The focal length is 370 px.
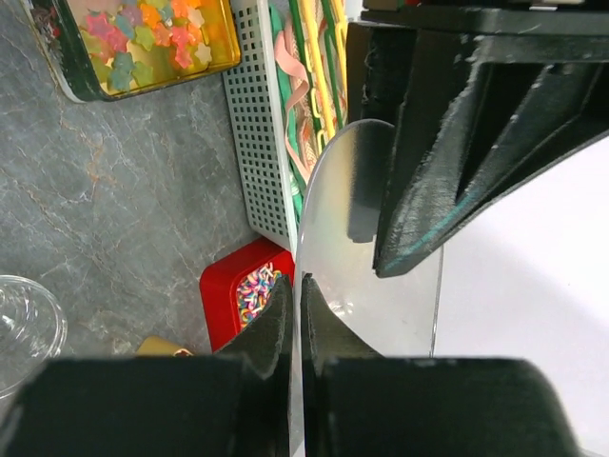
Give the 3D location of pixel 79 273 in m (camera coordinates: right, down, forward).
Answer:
(-0.202, 0.040, 0.333)

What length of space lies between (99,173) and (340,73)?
0.968 feet

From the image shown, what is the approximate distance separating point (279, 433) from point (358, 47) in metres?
0.120

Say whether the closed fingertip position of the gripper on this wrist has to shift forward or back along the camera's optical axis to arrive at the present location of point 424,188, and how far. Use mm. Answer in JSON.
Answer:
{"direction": "back", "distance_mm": 37}

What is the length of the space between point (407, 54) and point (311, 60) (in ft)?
0.956

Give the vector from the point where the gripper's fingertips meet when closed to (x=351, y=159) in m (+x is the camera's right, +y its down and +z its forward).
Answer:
(0.019, -0.046, -0.017)

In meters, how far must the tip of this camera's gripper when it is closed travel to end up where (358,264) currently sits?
0.027

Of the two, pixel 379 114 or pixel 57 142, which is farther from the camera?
pixel 57 142

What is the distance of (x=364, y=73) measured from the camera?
0.416ft

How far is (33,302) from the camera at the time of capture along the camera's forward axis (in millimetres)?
305

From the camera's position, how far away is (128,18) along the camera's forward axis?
331 mm

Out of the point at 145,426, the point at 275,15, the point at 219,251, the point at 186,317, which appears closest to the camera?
the point at 145,426

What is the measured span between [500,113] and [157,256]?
37.2 cm

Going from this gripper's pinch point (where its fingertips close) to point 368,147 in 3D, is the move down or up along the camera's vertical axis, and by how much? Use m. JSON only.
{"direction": "up", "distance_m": 0.050}

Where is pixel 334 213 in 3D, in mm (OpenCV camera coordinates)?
(12, -6, 140)

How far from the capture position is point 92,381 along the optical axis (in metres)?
0.033

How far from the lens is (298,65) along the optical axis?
0.378 meters

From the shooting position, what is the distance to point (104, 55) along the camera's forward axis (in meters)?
0.317

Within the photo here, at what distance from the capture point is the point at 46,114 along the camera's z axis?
29.5 centimetres

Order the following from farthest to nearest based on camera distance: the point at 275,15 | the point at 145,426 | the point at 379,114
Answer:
the point at 275,15 → the point at 379,114 → the point at 145,426

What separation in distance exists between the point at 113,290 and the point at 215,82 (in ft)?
0.850

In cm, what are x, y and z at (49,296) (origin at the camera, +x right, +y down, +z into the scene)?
(-21.5, 5.7, 31.2)

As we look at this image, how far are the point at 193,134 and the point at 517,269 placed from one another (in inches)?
20.98

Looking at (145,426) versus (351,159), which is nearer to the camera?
(145,426)

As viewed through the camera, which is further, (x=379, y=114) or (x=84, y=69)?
(x=84, y=69)

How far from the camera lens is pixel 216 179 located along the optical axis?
45.9cm

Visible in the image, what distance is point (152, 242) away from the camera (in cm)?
39.4
